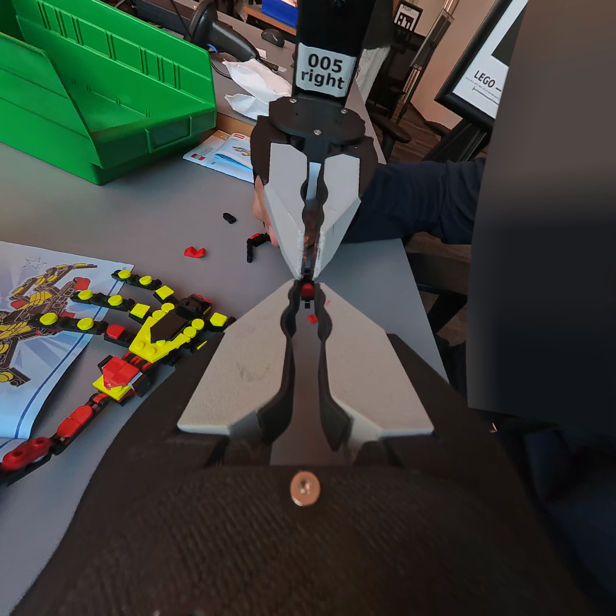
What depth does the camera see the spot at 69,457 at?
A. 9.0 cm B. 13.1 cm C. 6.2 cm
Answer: B.
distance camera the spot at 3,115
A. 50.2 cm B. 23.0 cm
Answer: B.
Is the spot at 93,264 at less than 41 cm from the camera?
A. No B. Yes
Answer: B.
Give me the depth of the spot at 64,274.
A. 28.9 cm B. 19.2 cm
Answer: B.
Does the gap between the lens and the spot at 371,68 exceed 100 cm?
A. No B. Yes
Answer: B.
